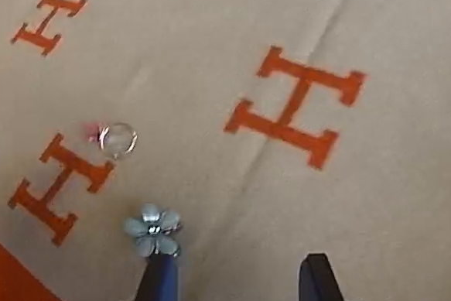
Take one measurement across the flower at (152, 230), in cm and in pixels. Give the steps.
True span: about 2.1 cm
Opposite edges: (124, 230), (178, 230)
Apparent span = 178 - 124 = 54 px
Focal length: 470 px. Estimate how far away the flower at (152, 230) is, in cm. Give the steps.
Depth = focal length * true span / apparent span = 470 * 2.1 / 54 = 18.3 cm
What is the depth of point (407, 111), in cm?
17.3
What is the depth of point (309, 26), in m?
0.205
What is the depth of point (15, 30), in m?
0.282
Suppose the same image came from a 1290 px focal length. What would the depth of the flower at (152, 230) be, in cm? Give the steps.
Depth = focal length * true span / apparent span = 1290 * 2.1 / 54 = 50.2 cm
